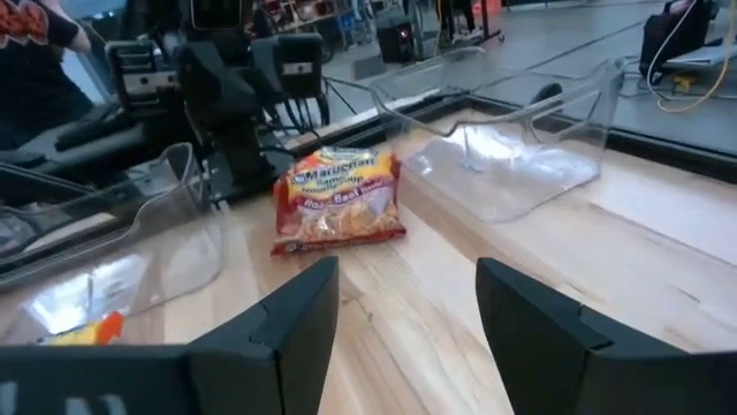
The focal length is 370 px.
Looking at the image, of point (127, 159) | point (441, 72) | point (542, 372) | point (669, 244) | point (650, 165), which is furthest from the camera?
point (127, 159)

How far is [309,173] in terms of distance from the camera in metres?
0.420

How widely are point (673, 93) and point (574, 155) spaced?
260.0 cm

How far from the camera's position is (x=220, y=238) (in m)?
0.472

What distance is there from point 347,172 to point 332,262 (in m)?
0.316

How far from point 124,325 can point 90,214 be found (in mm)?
257

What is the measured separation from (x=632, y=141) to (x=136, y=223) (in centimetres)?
52.1

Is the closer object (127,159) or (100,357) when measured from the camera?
(100,357)

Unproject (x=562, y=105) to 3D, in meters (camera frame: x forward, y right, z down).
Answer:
(0.320, 0.163, -0.088)

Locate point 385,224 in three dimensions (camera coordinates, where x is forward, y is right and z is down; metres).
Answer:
(0.382, 0.013, 0.016)

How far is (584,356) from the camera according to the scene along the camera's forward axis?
0.061 m

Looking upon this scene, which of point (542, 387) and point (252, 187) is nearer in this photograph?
point (542, 387)

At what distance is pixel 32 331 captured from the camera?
0.391 metres

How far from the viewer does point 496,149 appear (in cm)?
33.1

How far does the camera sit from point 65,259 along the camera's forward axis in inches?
18.31

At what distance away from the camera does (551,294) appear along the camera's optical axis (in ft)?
0.265

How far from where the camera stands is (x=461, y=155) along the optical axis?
0.367 metres

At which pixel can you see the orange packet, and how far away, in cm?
[340,202], 40.8 cm
